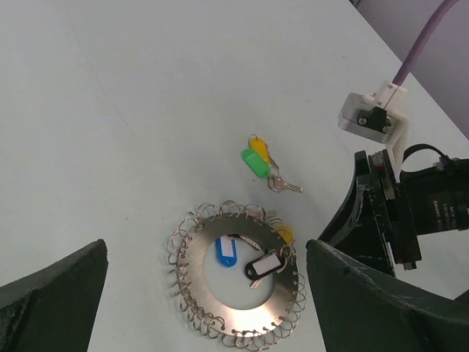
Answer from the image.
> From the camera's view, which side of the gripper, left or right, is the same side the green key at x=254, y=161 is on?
right
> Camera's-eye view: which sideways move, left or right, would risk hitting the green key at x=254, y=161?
right
